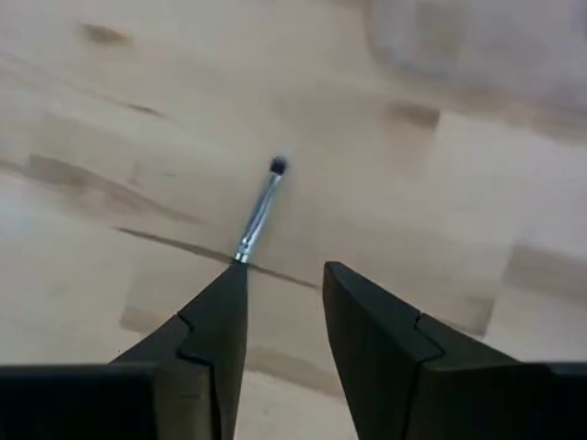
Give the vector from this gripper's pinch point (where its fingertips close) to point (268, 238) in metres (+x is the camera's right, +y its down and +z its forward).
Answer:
(-0.011, -0.009, 0.068)

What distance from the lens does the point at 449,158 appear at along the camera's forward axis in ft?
0.572

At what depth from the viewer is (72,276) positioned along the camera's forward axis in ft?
0.590

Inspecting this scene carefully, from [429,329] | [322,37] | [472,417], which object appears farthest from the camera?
[322,37]

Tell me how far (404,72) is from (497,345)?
0.402 ft

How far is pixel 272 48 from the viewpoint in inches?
6.82

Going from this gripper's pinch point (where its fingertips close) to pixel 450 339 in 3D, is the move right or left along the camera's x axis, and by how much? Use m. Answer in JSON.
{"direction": "right", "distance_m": 0.026}

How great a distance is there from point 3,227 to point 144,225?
7.2 centimetres

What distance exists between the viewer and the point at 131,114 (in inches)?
6.92

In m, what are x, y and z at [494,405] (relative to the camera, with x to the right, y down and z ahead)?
(0.021, 0.020, 0.045)

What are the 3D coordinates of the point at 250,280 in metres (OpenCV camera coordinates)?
(-0.020, 0.027, 0.179)

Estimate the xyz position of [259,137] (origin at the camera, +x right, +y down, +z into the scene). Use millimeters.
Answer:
(-15, -37, 175)

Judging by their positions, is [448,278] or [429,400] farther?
[448,278]

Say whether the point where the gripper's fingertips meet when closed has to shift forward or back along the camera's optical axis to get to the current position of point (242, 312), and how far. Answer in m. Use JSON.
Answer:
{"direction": "back", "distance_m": 0.018}

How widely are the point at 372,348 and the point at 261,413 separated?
0.420ft

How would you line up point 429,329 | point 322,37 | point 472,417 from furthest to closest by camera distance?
point 322,37, point 429,329, point 472,417

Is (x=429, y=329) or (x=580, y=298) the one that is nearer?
(x=429, y=329)

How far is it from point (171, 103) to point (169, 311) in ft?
0.312

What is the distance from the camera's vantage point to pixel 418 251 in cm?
17.6

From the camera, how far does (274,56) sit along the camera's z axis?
0.569 ft

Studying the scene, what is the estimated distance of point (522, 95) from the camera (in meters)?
0.171

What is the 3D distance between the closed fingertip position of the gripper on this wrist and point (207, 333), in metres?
0.046

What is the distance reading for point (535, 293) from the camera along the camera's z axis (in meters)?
0.176

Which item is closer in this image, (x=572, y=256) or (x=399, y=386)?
(x=399, y=386)

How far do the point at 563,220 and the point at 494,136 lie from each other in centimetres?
4.5

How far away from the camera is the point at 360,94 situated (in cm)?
17.3

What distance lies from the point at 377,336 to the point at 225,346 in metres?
0.027
